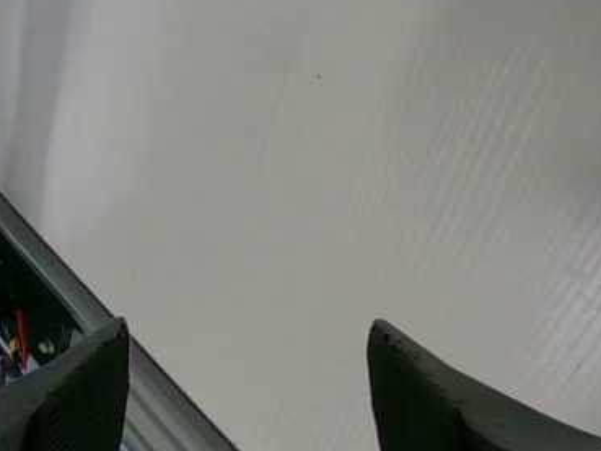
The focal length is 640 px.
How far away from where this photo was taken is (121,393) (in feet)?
0.420

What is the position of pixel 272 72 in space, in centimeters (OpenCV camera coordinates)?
(-1.6, -8.2, 34.6)

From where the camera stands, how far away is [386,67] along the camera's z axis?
304mm

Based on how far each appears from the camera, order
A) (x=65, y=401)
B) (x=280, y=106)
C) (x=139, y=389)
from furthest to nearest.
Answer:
1. (x=139, y=389)
2. (x=280, y=106)
3. (x=65, y=401)

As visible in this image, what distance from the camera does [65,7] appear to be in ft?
1.510

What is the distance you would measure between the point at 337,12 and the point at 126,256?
0.240 meters

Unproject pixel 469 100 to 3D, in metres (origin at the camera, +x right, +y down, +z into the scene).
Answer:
(0.071, -0.053, 0.282)

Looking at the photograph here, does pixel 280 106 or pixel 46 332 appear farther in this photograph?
pixel 46 332

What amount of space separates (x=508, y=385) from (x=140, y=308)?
0.267 metres

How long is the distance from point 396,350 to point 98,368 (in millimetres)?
55

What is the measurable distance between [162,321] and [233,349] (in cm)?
7.2

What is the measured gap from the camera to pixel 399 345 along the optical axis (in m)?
0.120

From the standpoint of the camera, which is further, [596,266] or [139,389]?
[139,389]

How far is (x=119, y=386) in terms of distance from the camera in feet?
0.416

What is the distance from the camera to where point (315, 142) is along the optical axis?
1.101 ft

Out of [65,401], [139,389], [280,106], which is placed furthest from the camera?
[139,389]

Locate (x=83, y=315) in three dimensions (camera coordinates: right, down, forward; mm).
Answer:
(-173, 71, 495)

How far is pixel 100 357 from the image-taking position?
0.383ft

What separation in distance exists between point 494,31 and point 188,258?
0.232m

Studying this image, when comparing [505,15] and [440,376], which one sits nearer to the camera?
[440,376]

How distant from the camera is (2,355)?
589mm

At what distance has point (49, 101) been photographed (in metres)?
0.496

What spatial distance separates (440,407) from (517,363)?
0.688ft
